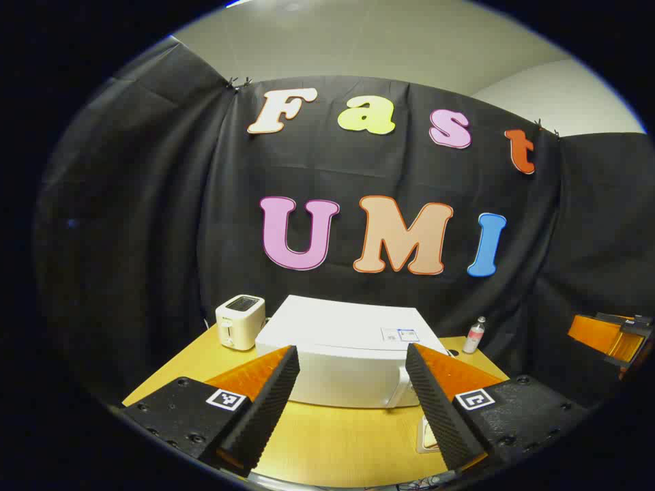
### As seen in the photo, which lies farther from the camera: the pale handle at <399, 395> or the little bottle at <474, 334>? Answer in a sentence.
Comparing how far the pale handle at <399, 395> and the little bottle at <474, 334> are from the camera, the farther is the little bottle.

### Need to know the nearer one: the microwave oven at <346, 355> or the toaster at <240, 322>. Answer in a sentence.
The microwave oven at <346, 355> and the toaster at <240, 322> differ in depth, and the closer of them is the microwave oven.

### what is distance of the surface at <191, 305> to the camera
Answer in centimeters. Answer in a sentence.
The distance between the lens and the surface at <191, 305> is 86.4 centimeters.

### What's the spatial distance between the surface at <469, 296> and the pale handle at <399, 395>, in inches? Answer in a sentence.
As the crow flies, the surface at <469, 296> to the pale handle at <399, 395> is 23.5 inches.

